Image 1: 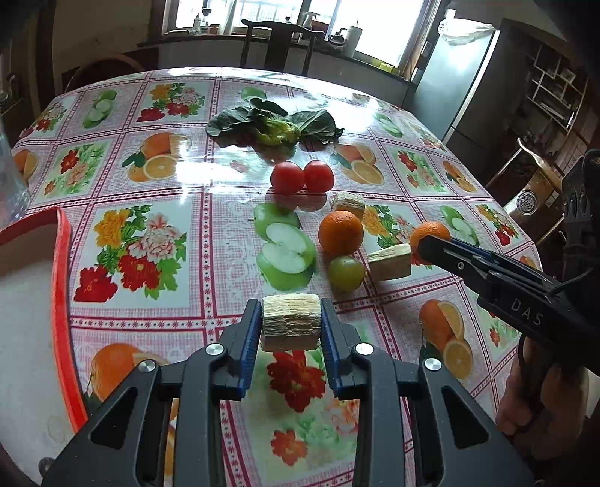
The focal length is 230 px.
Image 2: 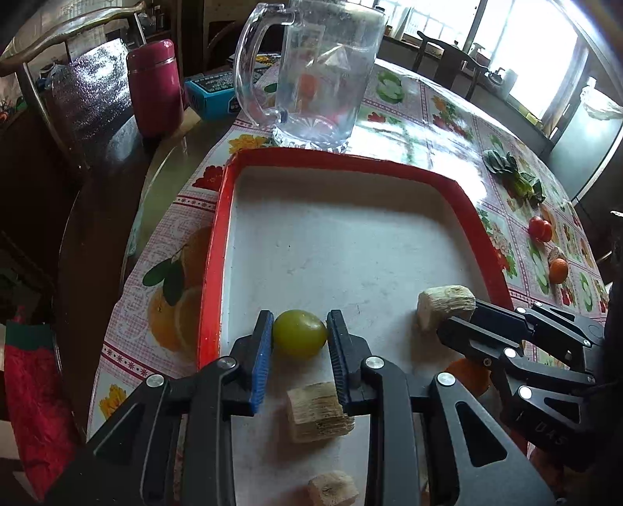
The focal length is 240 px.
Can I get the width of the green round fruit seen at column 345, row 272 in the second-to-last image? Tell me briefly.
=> 2.7 cm, roughly.
